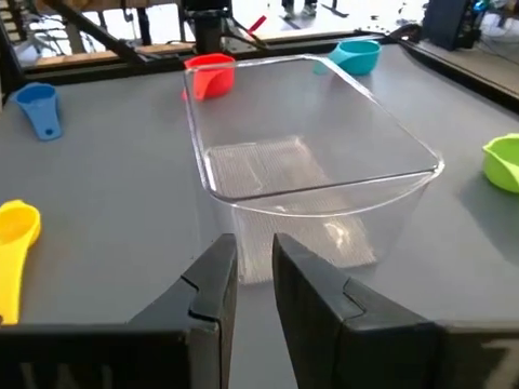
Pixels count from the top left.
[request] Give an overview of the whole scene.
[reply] A clear, open-topped container stands on a grey tabletop in front of a pair of dark gripper fingers. Scoop-like cups in blue, yellow, red, teal and green are spread around it. Behind the table are a dark frame and a cluttered, brightly lit background.
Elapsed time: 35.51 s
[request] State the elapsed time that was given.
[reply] The elapsed time is 35.51 s.
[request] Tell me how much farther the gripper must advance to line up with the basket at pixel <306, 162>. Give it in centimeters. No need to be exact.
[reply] 31 centimetres
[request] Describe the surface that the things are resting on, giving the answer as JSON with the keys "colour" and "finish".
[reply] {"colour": "grey", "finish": "smooth and plain"}
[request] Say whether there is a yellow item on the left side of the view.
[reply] Yes, there is.
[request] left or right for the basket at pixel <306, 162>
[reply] right
